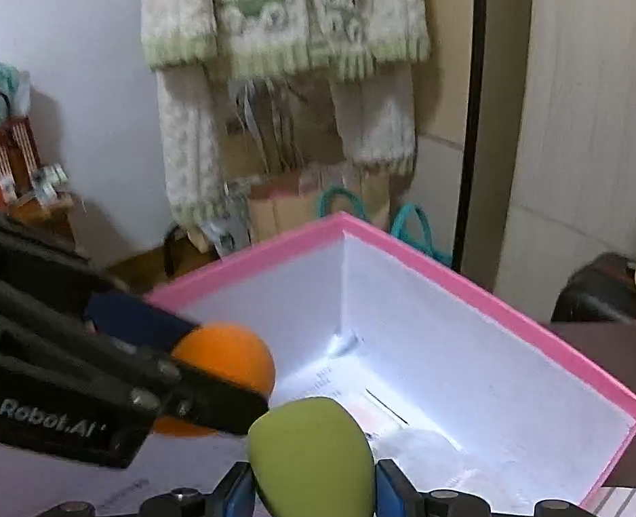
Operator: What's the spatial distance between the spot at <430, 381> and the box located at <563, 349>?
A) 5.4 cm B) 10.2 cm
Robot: B)
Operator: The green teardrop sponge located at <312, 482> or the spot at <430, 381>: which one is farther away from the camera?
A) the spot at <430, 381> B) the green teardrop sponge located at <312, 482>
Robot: A)
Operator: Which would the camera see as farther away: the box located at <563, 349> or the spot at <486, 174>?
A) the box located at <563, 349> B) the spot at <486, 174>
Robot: B)
